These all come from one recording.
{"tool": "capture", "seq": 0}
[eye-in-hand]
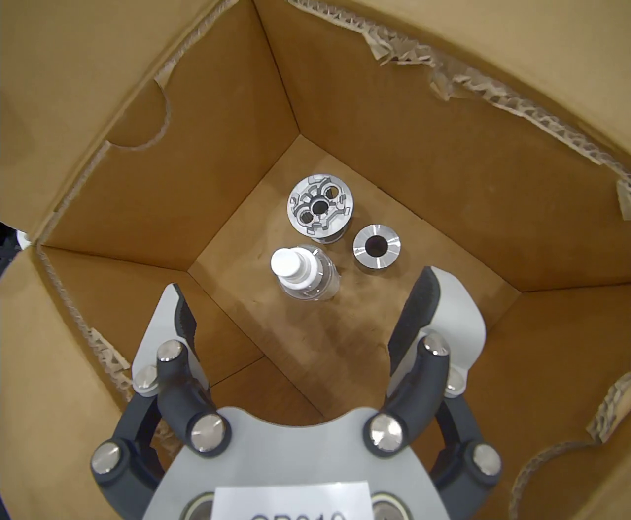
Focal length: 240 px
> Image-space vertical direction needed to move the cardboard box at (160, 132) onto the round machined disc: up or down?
down
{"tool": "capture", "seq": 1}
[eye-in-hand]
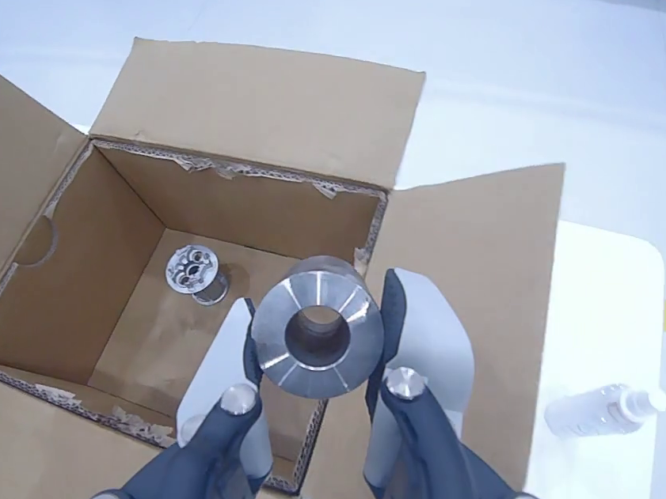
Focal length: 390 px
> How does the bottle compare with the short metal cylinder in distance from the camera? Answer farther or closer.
closer
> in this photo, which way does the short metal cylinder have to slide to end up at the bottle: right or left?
right
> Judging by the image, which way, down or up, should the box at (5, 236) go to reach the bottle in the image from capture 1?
down
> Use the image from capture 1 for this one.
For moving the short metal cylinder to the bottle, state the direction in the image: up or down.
down
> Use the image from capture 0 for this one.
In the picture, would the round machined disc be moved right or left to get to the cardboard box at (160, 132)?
left
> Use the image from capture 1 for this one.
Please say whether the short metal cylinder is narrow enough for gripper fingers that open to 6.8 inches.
yep
